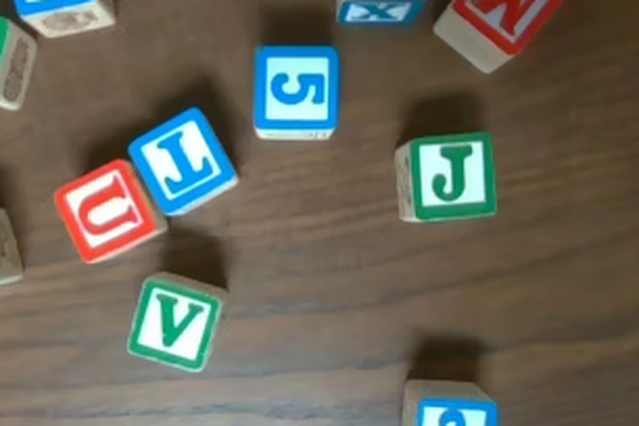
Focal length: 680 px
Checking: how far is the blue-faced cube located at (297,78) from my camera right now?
0.245 m

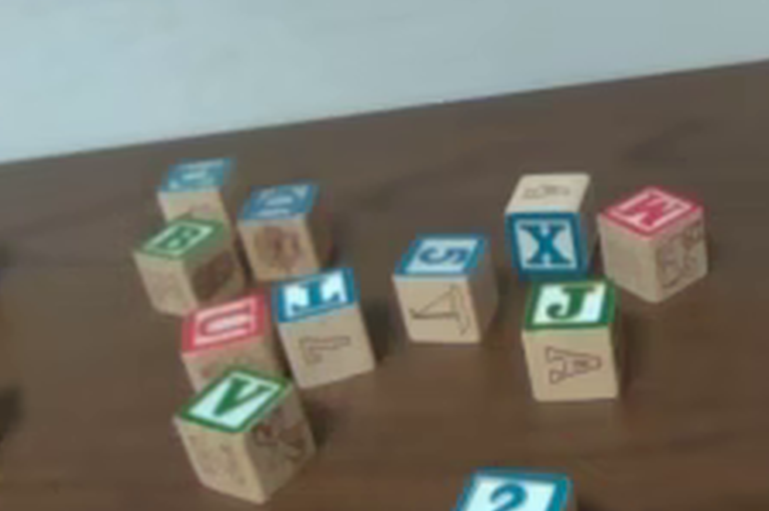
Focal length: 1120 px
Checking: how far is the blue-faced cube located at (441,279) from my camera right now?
0.411 m

